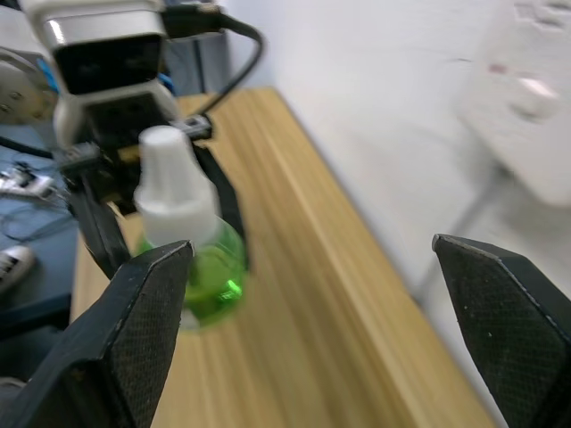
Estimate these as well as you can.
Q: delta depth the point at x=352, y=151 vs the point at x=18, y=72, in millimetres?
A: 186 millimetres
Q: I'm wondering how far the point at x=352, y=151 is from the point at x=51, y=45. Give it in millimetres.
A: 307 millimetres
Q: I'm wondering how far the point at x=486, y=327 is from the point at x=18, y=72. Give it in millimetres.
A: 261 millimetres
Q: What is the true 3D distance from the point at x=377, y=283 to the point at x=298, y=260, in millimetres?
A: 77 millimetres
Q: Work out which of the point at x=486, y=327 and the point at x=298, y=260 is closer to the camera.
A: The point at x=486, y=327
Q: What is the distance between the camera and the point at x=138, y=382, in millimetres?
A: 66 millimetres
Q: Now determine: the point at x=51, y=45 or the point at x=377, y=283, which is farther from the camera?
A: The point at x=377, y=283
